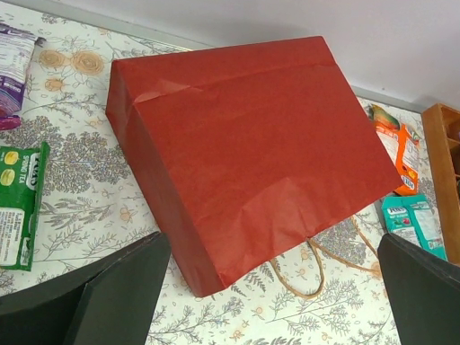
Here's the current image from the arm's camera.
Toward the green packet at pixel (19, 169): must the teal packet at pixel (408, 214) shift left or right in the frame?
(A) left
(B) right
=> A
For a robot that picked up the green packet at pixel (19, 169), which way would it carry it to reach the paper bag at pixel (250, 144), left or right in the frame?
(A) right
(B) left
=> A
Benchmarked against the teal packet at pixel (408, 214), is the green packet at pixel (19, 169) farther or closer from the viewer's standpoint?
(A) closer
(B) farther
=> A
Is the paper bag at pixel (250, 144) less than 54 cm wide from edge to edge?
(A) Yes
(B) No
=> A
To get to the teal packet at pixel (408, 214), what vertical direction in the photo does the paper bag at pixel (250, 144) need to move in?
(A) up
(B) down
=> B
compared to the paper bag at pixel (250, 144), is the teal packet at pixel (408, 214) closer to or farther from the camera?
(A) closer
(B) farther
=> B
